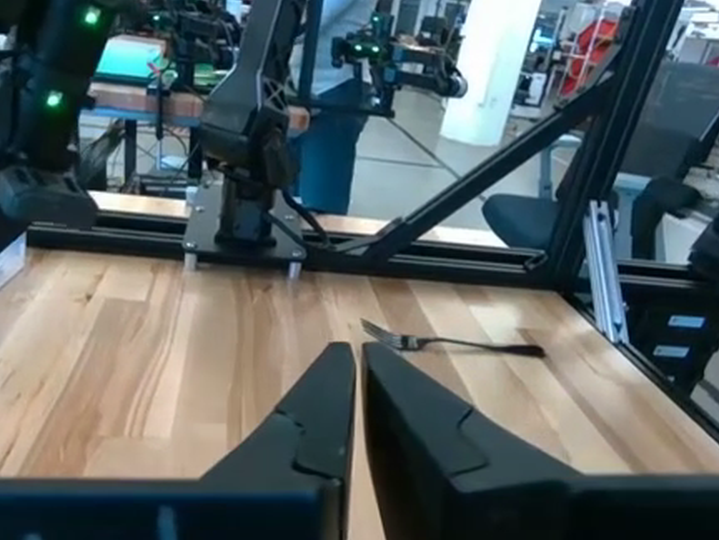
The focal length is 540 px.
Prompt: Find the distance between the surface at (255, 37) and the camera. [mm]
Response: 498mm

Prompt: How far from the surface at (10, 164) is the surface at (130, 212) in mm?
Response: 272mm

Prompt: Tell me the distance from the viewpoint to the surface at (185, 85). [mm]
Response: 1500mm

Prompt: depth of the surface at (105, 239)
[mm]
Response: 530mm

